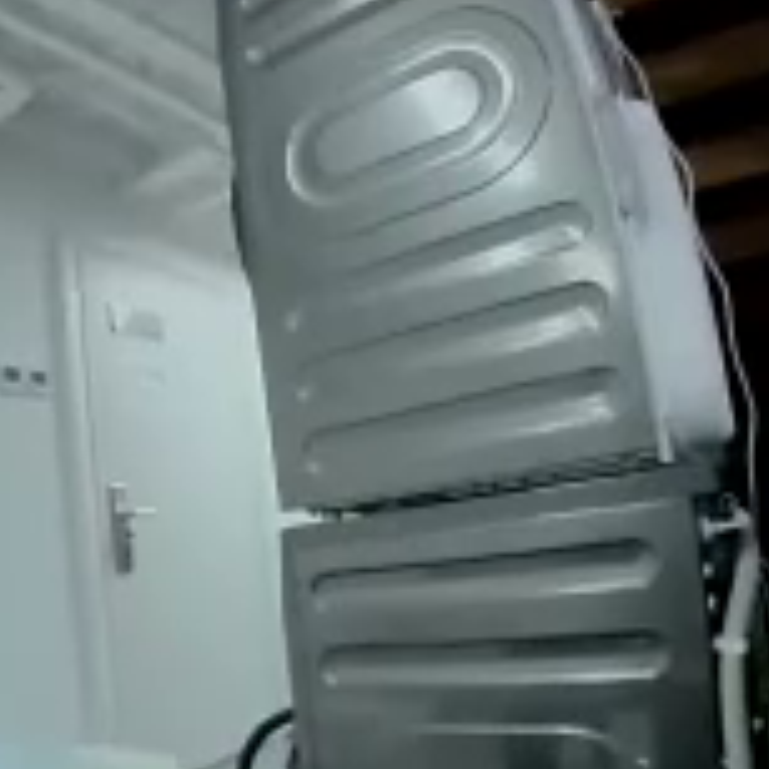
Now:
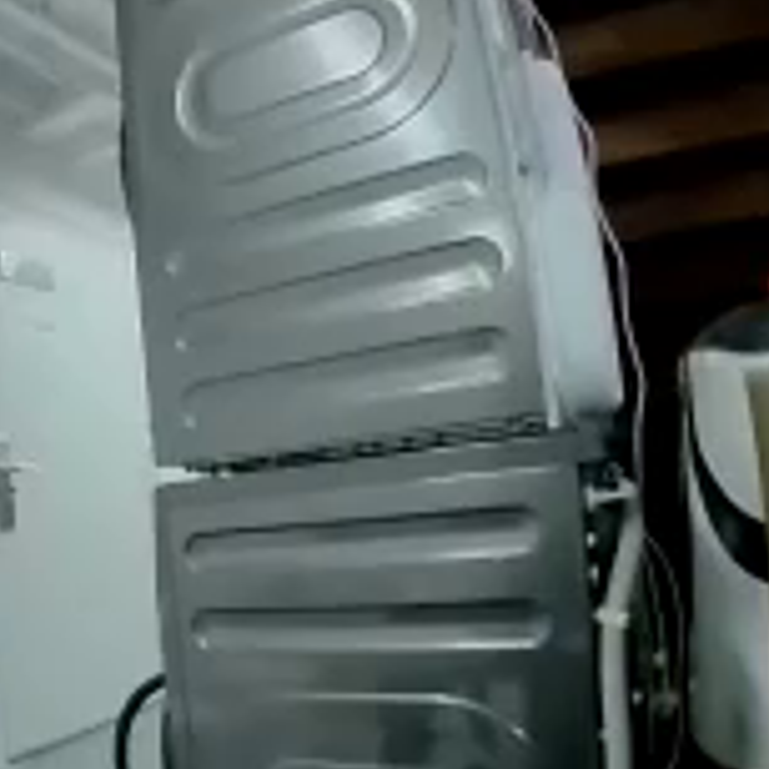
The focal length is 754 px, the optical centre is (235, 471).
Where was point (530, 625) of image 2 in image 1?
[649, 656]
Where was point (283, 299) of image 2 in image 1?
[399, 347]
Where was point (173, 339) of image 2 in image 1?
[295, 389]
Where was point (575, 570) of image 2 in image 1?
[692, 600]
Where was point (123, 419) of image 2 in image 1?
[240, 464]
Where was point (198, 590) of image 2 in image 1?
[325, 629]
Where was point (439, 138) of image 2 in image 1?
[541, 186]
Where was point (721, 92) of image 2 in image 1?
out of view
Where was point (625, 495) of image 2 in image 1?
[741, 524]
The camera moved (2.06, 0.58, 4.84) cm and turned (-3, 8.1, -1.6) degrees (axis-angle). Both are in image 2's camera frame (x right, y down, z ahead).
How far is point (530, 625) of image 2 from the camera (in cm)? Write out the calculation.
Match in image 1: (649, 656)
Lens distortion: too large to triangulate
Depth by eye ~ 72.8 cm
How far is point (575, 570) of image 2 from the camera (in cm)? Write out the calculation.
Match in image 1: (692, 600)
Lens distortion: too large to triangulate
Depth by eye ~ 70.5 cm
